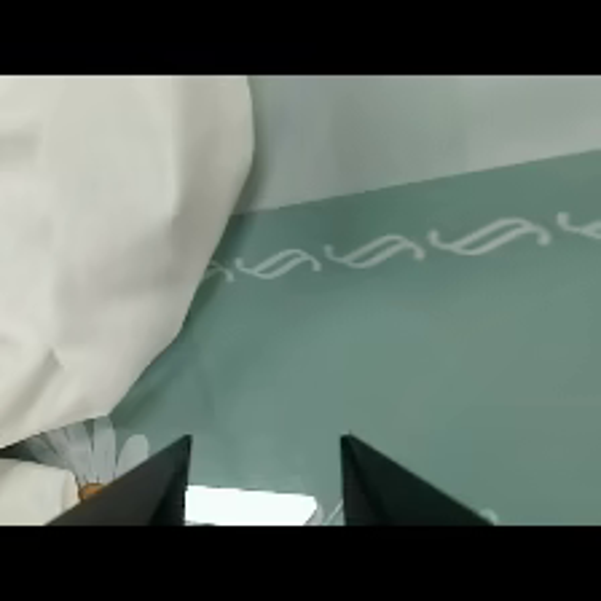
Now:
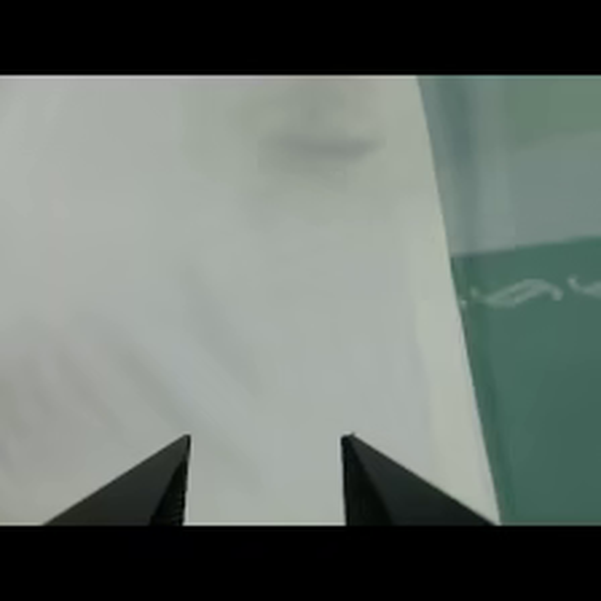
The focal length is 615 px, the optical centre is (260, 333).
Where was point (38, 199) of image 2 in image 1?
out of view
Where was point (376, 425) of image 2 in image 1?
[413, 410]
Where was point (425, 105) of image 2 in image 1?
out of view
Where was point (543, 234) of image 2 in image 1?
out of view
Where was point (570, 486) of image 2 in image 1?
out of view
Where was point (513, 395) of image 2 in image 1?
out of view
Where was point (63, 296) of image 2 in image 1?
out of view
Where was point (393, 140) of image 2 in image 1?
out of view
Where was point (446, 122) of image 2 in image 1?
out of view
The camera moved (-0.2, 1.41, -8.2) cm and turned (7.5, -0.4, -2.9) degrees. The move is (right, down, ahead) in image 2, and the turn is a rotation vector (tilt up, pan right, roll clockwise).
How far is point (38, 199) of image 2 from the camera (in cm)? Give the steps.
Match in image 1: out of view, so can't triangulate
Depth ≈ 38.0 cm
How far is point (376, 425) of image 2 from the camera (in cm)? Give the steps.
Match in image 1: (413, 410)
Lens distortion: small
With the camera's turn undone = (413, 410) rotated by (-7.5, 0.4, 2.9) degrees = (415, 502)
Parallax in y = 502 - 425 = 77 px
Pixels from centre = 502 - 333 = 169 px
Depth = (focal length * move down - pixels from centre * move ahead) / parallax = (615 * 1.41 - 169 * (-8.2)) / 77 = (867.15 - (-1385.8)) / 77 = 2252.95 / 77 = 29.3 cm
